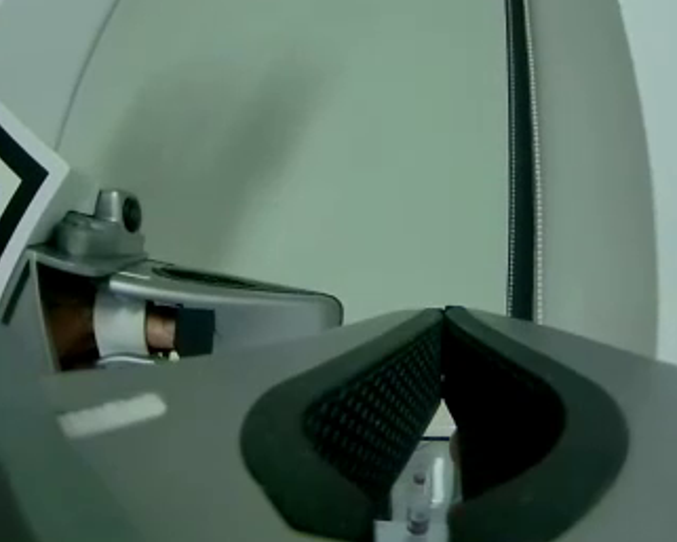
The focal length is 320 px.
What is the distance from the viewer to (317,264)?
378 millimetres

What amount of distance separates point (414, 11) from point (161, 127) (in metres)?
0.393

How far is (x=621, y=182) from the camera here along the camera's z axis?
0.141 m

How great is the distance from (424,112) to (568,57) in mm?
179

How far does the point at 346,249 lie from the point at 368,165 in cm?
9.9

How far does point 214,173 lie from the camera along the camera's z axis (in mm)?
406

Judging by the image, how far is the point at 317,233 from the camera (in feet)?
1.232

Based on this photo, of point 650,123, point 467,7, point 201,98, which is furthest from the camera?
point 201,98

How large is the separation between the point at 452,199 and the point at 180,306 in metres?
0.290

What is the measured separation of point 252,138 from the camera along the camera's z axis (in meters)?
0.390

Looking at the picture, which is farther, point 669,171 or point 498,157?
point 498,157

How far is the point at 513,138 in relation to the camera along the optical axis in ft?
1.029

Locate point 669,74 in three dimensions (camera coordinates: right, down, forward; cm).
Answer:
(19.7, -10.7, 9.6)

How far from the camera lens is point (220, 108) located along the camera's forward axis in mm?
400

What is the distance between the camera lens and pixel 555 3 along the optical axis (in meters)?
0.189

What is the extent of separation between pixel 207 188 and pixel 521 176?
39.1 cm

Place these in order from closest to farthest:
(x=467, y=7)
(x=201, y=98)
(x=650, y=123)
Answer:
(x=650, y=123) → (x=467, y=7) → (x=201, y=98)

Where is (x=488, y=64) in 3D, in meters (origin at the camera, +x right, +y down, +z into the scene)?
(0.175, -0.252, 0.305)

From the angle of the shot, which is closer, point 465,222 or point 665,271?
point 665,271

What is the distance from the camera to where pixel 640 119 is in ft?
0.362

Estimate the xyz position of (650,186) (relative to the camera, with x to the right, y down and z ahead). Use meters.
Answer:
(0.163, -0.033, 0.113)

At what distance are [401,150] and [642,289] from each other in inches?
11.16
